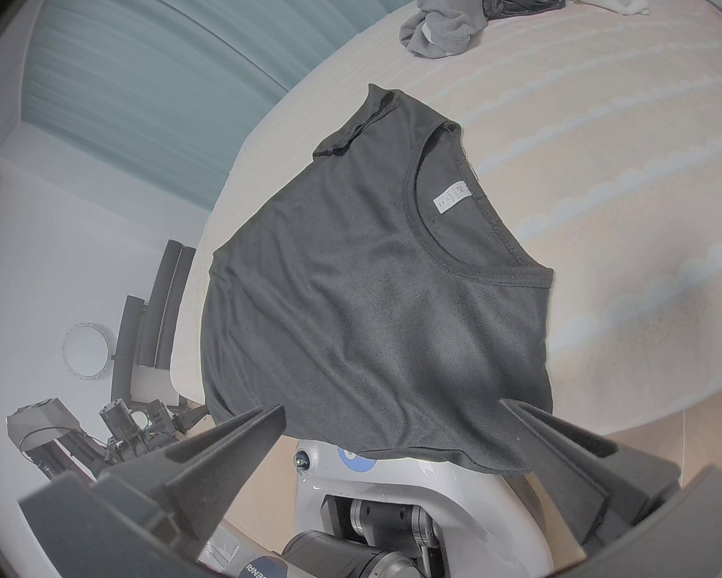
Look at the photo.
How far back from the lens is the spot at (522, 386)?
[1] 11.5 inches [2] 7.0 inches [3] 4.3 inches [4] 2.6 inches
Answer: 3
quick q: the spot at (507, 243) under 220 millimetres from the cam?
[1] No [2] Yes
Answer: 2
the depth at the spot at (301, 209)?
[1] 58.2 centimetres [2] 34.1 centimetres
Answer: 2
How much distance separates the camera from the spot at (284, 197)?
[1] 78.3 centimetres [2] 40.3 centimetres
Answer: 2
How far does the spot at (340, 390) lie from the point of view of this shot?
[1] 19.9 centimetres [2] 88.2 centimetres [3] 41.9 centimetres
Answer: 1
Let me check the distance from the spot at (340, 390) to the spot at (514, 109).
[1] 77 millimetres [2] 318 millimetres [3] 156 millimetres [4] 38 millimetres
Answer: 2
